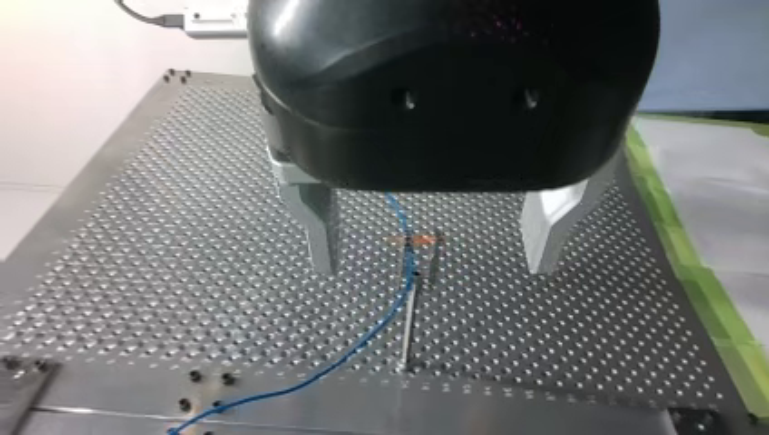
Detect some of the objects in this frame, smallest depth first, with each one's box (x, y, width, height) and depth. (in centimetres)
- thin metal rod: [401, 272, 22, 101], 49.1 cm
- green tape: [628, 129, 141, 291], 59.0 cm

